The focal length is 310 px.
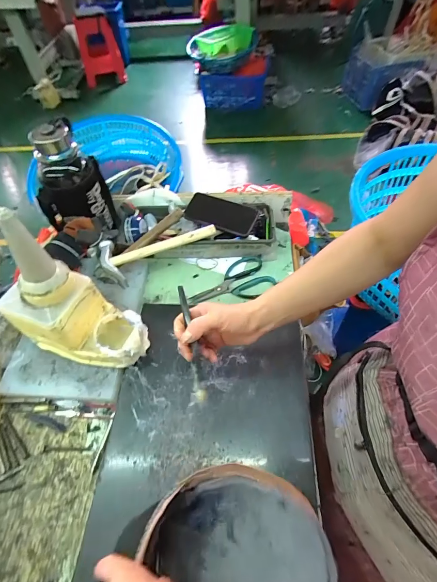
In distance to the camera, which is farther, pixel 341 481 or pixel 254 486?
pixel 341 481

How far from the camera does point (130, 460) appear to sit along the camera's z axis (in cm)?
45.0

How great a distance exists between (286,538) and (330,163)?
1906 mm

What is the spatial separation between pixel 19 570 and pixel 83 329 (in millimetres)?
323

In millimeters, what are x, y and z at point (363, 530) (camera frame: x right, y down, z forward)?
(201, 333, 426)

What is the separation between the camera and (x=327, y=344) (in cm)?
116.3

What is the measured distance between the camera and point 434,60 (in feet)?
6.789

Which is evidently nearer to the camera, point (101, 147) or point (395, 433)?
point (395, 433)

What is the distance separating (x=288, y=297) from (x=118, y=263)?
369mm

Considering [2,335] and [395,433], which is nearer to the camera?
[395,433]

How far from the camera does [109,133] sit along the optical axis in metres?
1.197

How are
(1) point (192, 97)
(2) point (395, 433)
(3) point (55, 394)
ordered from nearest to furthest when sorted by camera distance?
(2) point (395, 433)
(3) point (55, 394)
(1) point (192, 97)

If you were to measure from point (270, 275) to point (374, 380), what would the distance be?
325mm

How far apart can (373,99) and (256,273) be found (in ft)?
7.681

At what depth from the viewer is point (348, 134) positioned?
1.845 meters

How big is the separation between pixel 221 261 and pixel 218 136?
5.738ft

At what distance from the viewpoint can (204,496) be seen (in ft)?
1.183

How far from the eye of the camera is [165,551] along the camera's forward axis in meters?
0.363

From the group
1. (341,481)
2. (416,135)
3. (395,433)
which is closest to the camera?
(395,433)

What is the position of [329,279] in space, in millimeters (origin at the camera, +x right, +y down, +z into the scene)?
(143, -15, 395)

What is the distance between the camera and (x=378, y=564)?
0.419 m

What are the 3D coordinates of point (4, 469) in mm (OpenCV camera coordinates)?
(-326, 272, 469)

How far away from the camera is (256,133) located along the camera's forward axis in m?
2.152
